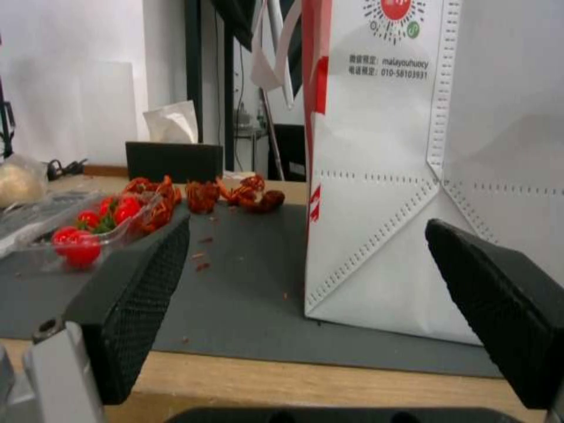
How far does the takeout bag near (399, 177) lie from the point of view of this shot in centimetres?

22.1

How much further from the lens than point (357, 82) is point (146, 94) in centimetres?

61.1

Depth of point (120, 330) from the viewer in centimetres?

7.3

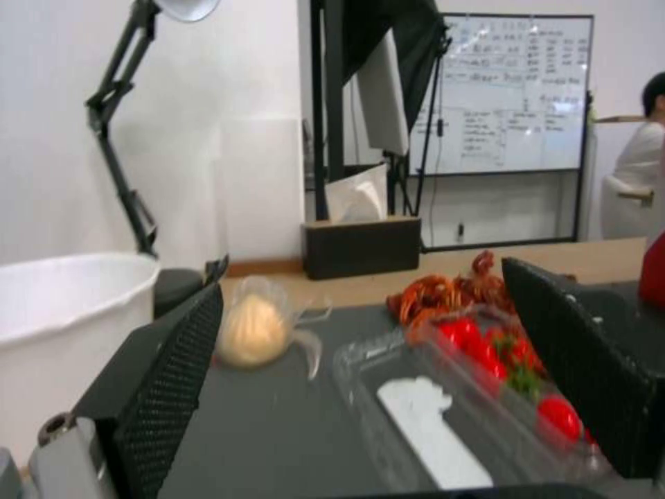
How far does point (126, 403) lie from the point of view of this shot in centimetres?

6.9

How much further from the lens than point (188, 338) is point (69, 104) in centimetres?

51.1

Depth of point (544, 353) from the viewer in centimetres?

9.9

